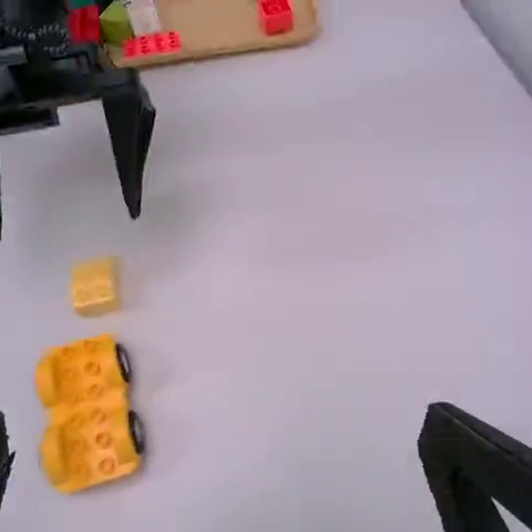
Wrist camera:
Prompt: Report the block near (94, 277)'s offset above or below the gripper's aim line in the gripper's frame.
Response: Down: 0.076 m

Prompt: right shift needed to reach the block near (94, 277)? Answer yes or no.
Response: No

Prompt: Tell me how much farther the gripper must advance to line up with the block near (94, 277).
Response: Approx. 0.225 m

